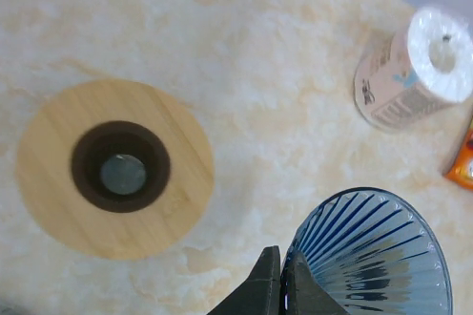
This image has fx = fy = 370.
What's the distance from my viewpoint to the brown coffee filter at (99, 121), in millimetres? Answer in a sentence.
Along the camera's viewing axis, the brown coffee filter at (99, 121) is 239 mm out.
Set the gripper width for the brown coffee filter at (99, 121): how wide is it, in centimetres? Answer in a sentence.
A grasp on the brown coffee filter at (99, 121) requires a jaw opening of about 11.7 cm.
